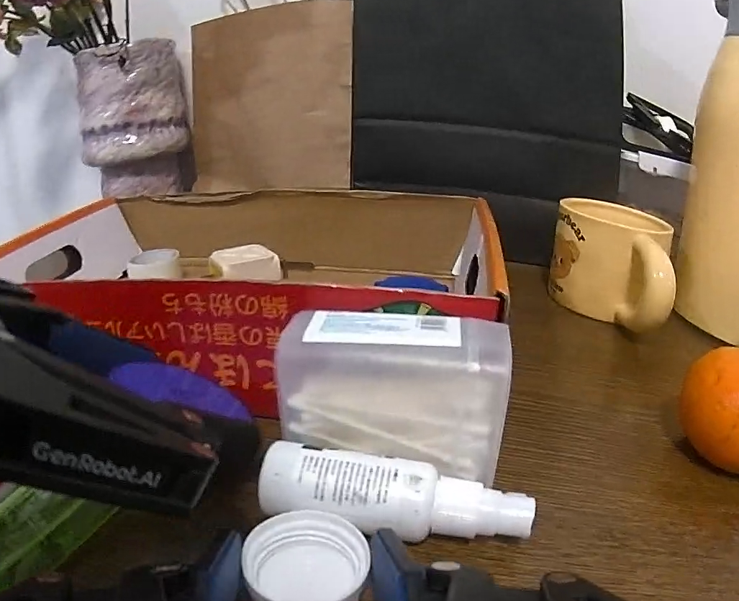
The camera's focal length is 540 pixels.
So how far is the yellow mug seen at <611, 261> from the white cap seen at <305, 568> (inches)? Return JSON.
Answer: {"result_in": 12.8}
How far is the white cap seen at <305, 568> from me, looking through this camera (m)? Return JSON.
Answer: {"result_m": 0.117}
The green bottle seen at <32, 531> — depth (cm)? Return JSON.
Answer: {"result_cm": 13.8}
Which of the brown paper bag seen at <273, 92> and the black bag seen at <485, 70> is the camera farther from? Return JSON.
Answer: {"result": "brown paper bag"}
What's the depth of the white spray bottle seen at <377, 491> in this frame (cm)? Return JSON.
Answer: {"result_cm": 16.9}
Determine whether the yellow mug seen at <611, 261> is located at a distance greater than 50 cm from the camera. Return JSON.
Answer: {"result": false}
